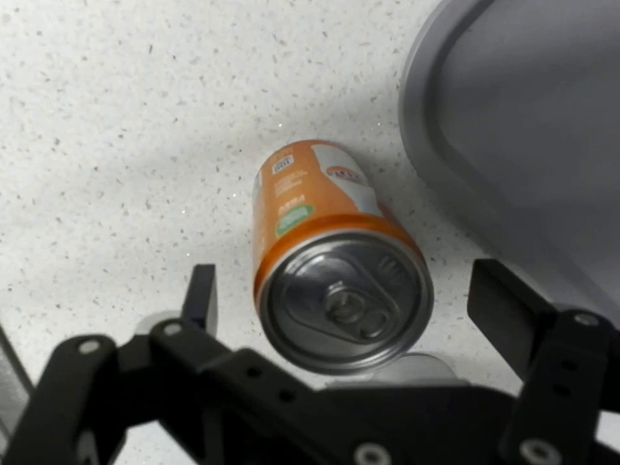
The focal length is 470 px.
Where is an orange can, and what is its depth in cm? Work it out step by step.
Position in the image: (343, 299)
Edge pixels: (258, 312), (391, 214)
Size in the image = √((391 - 258)² + (312 - 214)²) = 165 px
Actual size ≈ 5.1 cm
Depth = focal length · actual size / size in the image = 470 · 5.1 / 165 = 14.5 cm
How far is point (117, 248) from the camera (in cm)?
25.2
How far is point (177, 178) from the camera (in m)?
0.24
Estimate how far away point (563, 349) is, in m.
0.10
